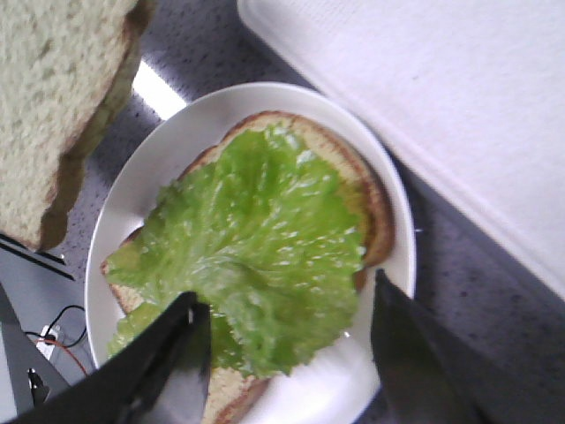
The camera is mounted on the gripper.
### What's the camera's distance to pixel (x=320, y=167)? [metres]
About 0.179 m.

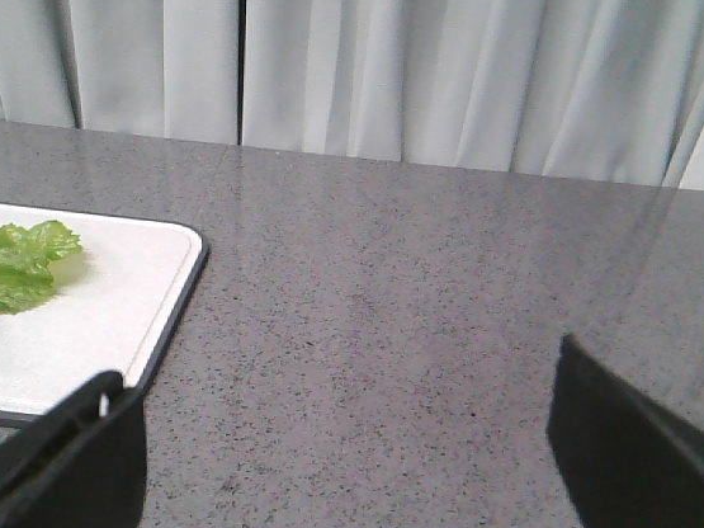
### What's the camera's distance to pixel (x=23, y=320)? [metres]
About 0.445 m.

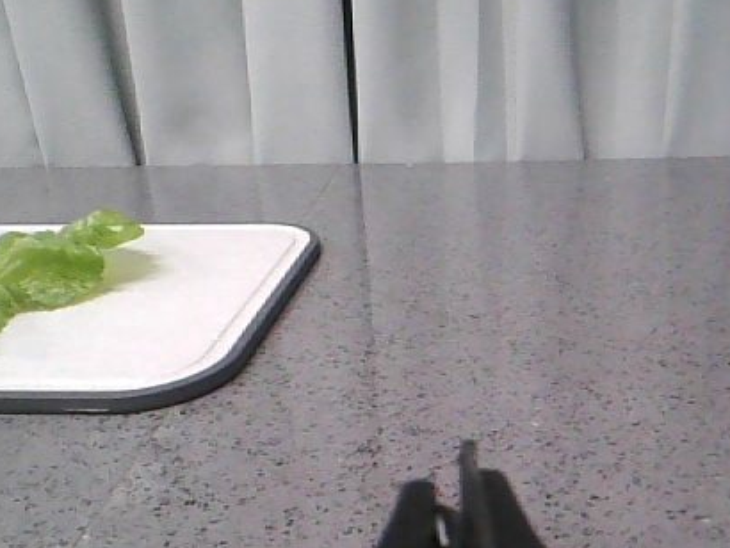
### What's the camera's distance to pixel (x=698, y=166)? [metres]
About 0.713 m.

